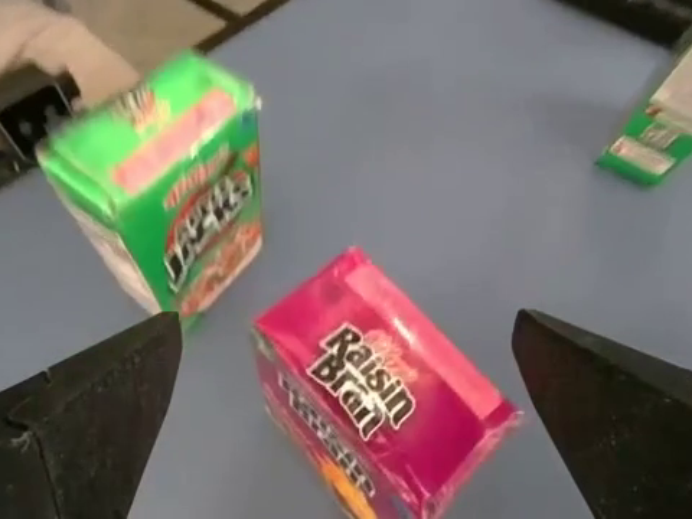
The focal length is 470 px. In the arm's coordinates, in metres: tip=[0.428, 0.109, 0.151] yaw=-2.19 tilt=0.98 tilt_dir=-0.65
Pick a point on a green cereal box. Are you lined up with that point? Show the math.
Green cereal box: at (152, 163)
Where the gripper would land if lowered straight down: (348, 373)
Gap right in the image ≈ -0.067 m
Gap up in the image ≈ 0.074 m
Image right, in the arm's axes = (cos(yaw), sin(yaw)) = (cos(-2.19), sin(-2.19)) = (-0.580, -0.814)
Image up, in the arm's axes = (-sin(yaw), cos(yaw)) = (0.814, -0.580)
Move = gap right × image right + gap up × image up = -0.067 × (-0.580, -0.814) + 0.074 × (0.814, -0.580) = (0.099, 0.012) m
New position = tip + move = (0.428, 0.109) + (0.099, 0.012) = (0.527, 0.121) m
Distance to move = √(0.099² + 0.012²) = 0.100 m
Lined up (within 0.02 m)? 0.100 ≥ 0.02, so no
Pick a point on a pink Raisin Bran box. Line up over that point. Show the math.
Pink Raisin Bran box: at (395, 417)
Where the gripper would land if lowered straight down: (348, 373)
Gap right in the image ≈ 0.012 m
Gap up in the image ≈ -0.011 m
Image right, in the arm's axes = (cos(yaw), sin(yaw)) = (cos(-2.19), sin(-2.19)) = (-0.580, -0.814)
Image up, in the arm's axes = (-sin(yaw), cos(yaw)) = (0.814, -0.580)
Move = gap right × image right + gap up × image up = 0.012 × (-0.580, -0.814) + (-0.011) × (0.814, -0.580) = (-0.016, -0.003) m
New position = tip + move = (0.428, 0.109) + (-0.016, -0.003) = (0.412, 0.106) m
Distance to move = √((-0.016)² + (-0.003)²) = 0.016 m
Lined up before moving (within 0.02 m)? 0.016 < 0.02, so yes
